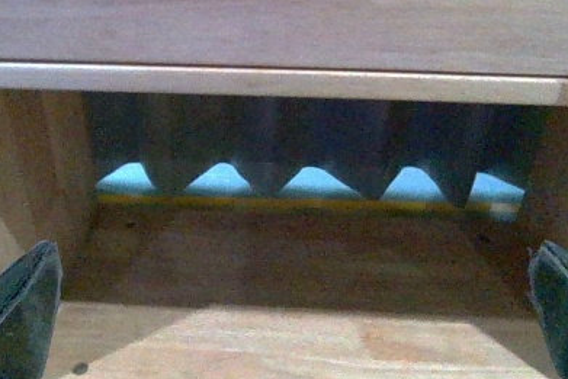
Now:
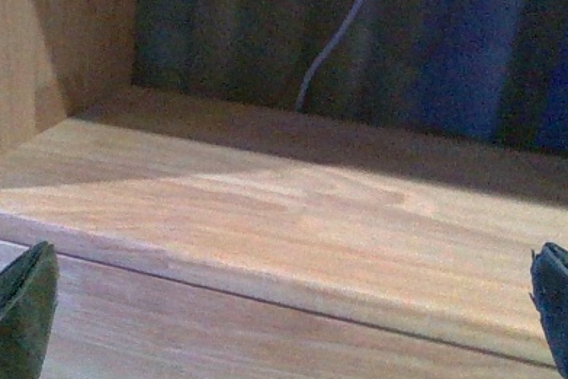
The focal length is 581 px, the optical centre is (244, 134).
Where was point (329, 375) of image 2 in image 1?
out of view
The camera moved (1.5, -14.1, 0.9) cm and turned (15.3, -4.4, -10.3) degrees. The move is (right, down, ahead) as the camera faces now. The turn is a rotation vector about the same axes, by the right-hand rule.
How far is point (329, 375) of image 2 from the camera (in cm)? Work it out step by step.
In image 1: out of view, so can't triangulate
Depth ~ 32.3 cm
